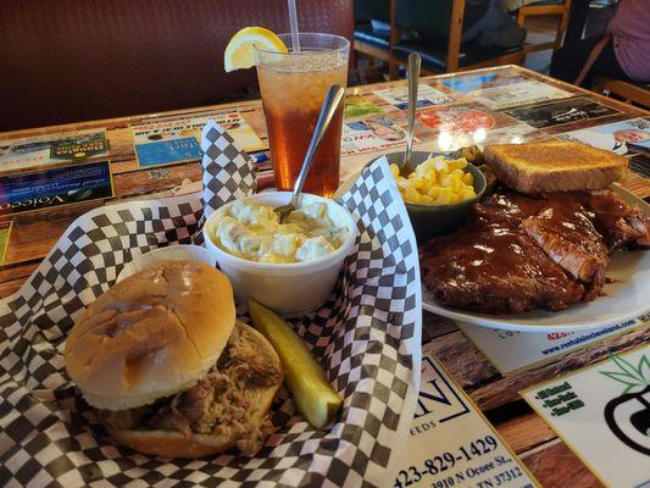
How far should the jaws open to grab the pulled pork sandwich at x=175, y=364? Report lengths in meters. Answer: Approx. 0.107 m
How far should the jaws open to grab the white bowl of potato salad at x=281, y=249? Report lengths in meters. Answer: Approx. 0.094 m
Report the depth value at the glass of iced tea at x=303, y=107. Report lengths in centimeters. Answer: Approx. 58.5 cm
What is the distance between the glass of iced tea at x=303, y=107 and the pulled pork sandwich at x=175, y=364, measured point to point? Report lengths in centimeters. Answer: Approx. 26.6 cm
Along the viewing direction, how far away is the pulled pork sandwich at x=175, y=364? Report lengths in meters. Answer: Approx. 0.395 m
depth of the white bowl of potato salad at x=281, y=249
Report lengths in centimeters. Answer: Approx. 47.4 cm
